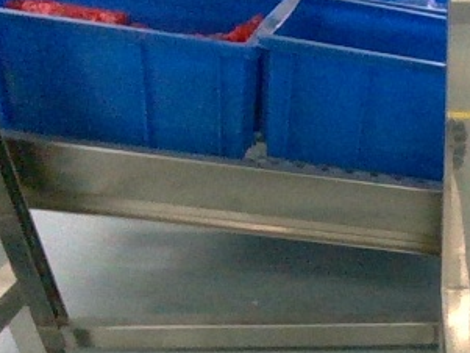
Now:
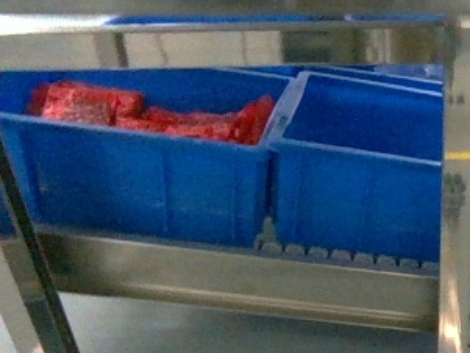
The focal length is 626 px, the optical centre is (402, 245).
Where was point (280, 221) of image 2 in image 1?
[271, 133]
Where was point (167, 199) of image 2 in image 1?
[148, 103]
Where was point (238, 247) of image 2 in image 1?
[224, 158]
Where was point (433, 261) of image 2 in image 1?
[436, 180]
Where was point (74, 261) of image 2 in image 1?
[45, 172]
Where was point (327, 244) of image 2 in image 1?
[322, 161]
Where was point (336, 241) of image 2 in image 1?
[332, 157]
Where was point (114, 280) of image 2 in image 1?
[90, 194]
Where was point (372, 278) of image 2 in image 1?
[370, 192]
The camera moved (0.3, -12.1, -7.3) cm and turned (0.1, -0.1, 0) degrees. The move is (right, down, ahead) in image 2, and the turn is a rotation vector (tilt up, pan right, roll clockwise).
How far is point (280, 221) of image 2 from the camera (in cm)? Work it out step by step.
In image 1: (271, 133)
Lens distortion: small
With the camera's turn undone = (271, 133) rotated by (-0.1, 0.1, 0) degrees = (272, 134)
Shift in y = 134 - 221 = -87 px
Pixels from centre = 134 - 245 = -111 px
Depth = (focal length * move down - pixels from centre * move ahead) / shift = (626 * (-12.1) - (-111) * (-7.3)) / (-87) = (-7574.6 - 810.3) / (-87) = -8384.9 / (-87) = 96.4 cm
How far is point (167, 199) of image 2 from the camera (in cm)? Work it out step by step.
In image 1: (148, 103)
Lens distortion: small
With the camera's turn undone = (148, 103) rotated by (-0.1, 0.1, 0) degrees = (149, 104)
Shift in y = 104 - 199 = -95 px
Pixels from centre = 104 - 245 = -141 px
Depth = (focal length * move down - pixels from centre * move ahead) / shift = (626 * (-12.1) - (-141) * (-7.3)) / (-95) = (-7574.6 - 1029.3) / (-95) = -8603.9 / (-95) = 90.6 cm
